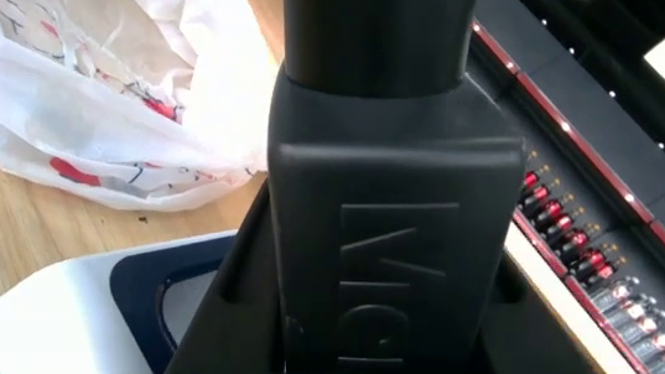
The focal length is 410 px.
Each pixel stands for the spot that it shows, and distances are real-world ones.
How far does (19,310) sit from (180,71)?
0.346 metres

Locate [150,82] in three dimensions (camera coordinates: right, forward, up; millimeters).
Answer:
(-165, 365, 94)

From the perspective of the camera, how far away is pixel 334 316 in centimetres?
6.7

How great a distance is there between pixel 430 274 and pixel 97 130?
0.194m

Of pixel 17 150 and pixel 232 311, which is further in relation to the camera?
pixel 17 150

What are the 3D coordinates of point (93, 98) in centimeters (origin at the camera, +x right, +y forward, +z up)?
(-11.9, 19.9, 4.4)

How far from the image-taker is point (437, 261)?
6.2 cm

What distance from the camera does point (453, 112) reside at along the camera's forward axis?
0.201 ft

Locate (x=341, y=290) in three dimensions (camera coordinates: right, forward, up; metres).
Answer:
(0.001, 0.065, -0.017)

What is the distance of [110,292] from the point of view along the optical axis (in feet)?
0.340

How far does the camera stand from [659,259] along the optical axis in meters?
1.746

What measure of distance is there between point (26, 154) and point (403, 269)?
0.607 feet

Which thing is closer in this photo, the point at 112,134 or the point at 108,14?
the point at 112,134

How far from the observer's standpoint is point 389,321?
6.8 centimetres

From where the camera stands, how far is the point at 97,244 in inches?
7.52

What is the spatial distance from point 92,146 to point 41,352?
0.133 metres

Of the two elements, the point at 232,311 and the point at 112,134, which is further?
the point at 112,134

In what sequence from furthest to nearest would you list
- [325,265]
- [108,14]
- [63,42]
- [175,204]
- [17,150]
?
[108,14]
[63,42]
[175,204]
[17,150]
[325,265]

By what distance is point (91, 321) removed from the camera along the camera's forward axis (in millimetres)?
94

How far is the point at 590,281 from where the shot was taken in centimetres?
171.3

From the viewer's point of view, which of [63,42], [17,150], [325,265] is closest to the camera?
[325,265]

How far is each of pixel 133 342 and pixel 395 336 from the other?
69mm

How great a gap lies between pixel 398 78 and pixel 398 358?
0.049 metres
